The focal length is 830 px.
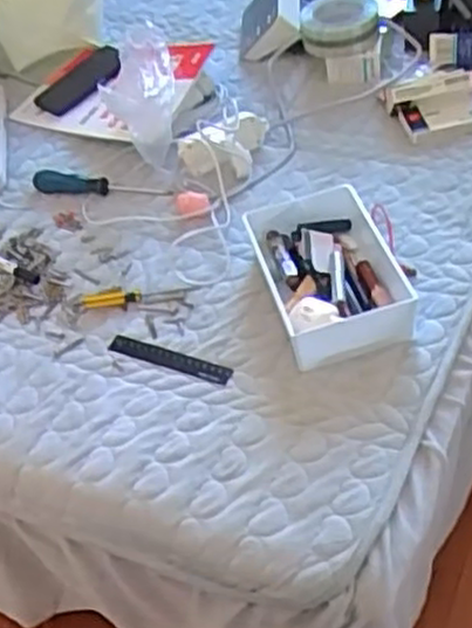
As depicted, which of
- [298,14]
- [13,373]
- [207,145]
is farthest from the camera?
[298,14]

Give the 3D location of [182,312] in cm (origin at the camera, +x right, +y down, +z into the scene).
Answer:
(-6.5, -0.1, 100.5)

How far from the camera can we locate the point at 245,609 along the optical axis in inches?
32.40

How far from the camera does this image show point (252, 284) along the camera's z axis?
103.1 centimetres

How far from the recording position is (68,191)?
1.201m

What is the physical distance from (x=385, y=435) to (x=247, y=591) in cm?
20.5

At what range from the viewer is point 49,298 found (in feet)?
3.474

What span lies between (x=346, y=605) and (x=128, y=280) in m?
0.483

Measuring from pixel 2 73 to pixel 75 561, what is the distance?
856mm

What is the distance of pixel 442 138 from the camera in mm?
1166

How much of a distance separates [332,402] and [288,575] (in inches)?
7.57

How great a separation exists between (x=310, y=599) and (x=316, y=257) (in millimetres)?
417

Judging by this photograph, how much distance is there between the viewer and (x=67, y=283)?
107.8 centimetres

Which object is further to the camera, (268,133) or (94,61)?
(94,61)

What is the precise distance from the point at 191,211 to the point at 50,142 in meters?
0.291

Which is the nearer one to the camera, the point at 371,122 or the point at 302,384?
the point at 302,384

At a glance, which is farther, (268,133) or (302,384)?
(268,133)

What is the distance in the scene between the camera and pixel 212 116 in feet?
4.018

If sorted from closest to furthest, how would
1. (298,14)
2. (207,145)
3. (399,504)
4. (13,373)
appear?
(399,504)
(13,373)
(207,145)
(298,14)

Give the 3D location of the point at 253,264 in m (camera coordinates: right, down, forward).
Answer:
(0.023, -0.062, 1.052)

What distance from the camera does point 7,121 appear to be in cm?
131.0

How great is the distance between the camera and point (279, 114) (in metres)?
1.244

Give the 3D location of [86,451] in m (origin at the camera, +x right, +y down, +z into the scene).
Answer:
(-0.159, 0.147, 0.890)
